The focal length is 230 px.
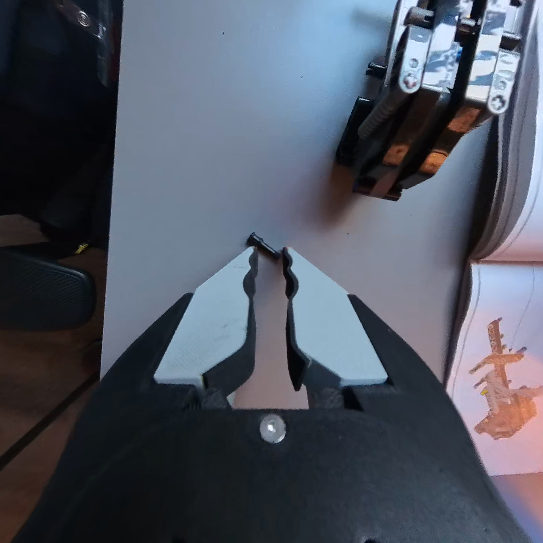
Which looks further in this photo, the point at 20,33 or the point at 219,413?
the point at 20,33

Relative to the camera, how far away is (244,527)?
3.8cm

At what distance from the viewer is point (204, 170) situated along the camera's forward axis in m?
0.142

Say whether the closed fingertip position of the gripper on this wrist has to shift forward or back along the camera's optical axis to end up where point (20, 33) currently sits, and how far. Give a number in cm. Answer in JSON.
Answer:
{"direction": "forward", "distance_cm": 2.1}

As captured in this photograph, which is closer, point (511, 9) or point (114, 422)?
point (114, 422)

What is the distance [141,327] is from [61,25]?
0.863ft

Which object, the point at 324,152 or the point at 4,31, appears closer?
the point at 324,152

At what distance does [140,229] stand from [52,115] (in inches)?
7.00

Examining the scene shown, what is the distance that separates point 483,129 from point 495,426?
0.747ft

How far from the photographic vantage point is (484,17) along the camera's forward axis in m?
0.077

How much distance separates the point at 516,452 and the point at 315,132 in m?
0.307

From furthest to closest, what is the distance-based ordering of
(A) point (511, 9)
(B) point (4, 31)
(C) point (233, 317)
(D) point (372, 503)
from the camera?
1. (B) point (4, 31)
2. (A) point (511, 9)
3. (C) point (233, 317)
4. (D) point (372, 503)

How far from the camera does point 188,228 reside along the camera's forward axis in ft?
0.492

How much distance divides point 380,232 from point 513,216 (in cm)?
6.8

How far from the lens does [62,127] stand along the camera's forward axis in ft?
0.735

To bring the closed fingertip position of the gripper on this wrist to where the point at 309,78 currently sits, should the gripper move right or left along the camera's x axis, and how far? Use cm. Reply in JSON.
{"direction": "right", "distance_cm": 2.2}

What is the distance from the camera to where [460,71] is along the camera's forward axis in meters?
0.083

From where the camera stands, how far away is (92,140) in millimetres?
253

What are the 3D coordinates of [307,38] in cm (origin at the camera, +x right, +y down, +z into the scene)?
(2.0, -13.0, 12.7)

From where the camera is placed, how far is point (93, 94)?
0.231m

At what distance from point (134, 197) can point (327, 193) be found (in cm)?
12.3

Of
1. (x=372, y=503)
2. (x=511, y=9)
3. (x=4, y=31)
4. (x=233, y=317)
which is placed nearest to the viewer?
(x=372, y=503)

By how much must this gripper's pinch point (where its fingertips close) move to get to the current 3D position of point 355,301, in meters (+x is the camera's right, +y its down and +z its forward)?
(0.034, 0.026, -0.061)

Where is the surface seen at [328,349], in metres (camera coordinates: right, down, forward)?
(0.018, 0.025, 0.072)

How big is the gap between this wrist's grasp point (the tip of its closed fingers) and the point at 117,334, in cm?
12.7

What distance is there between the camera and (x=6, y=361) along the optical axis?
100.4cm

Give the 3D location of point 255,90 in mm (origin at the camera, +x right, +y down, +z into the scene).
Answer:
(-9, -105, 132)
